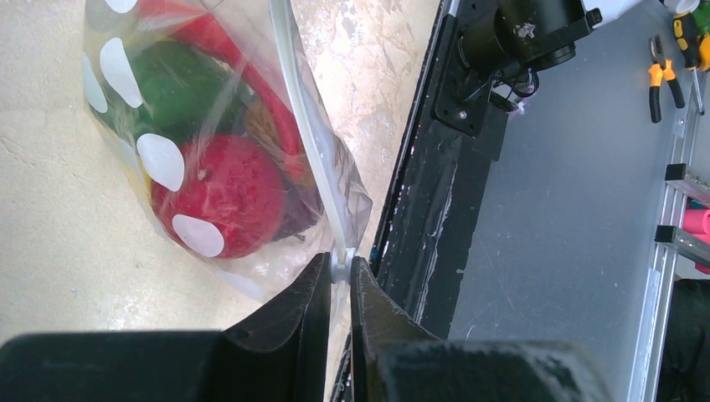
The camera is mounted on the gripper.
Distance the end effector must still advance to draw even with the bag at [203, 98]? 65 mm
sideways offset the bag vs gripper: Left 65 mm
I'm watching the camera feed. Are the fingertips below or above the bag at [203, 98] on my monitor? Below
